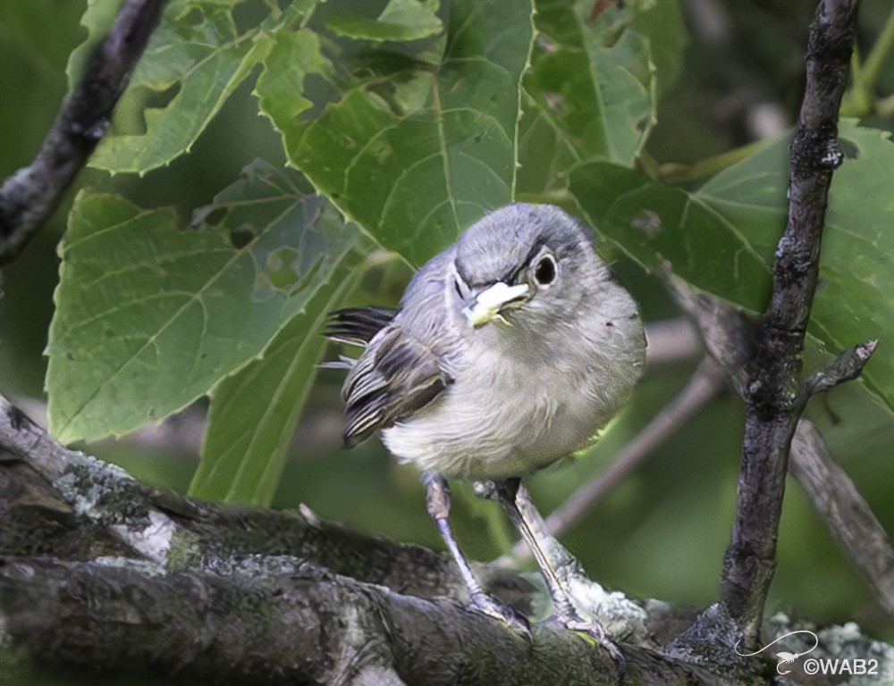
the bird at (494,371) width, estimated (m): 0.045
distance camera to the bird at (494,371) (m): 0.259
